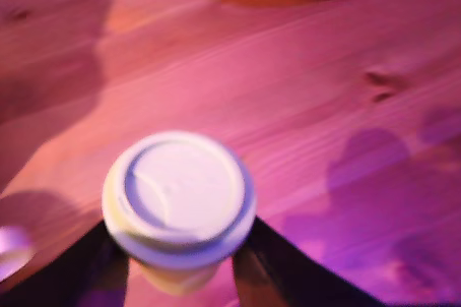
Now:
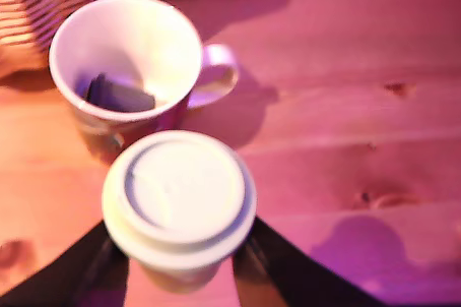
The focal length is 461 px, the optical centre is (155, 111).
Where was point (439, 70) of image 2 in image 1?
[264, 132]
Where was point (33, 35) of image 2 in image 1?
out of view
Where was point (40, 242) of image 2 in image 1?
out of view
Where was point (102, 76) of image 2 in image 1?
out of view
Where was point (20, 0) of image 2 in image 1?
out of view
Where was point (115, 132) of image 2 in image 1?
out of view
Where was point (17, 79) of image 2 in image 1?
out of view
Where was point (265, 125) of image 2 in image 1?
hidden
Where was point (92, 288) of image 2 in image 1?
on the gripper
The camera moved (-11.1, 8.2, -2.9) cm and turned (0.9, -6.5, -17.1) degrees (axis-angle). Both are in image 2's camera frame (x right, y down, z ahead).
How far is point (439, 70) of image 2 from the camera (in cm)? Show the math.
In image 1: (264, 132)
Lens distortion: small
With the camera's turn undone = (264, 132) rotated by (-0.9, 6.5, 17.1) degrees = (308, 180)
Disparity in x = 308 − 439 = -131 px
Pixels from centre = 308 − 155 = 153 px
Depth = (focal length × move right − pixels from centre × move ahead) / disparity = (461 × (-11.1) − 153 × (-2.9)) / (-131) = (-5117.1 − (-443.7)) / (-131) = -4673.4 / (-131) = 35.7 cm
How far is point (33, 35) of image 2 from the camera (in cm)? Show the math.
In image 1: out of view, so can't triangulate
Depth by eye ≈ 27.1 cm
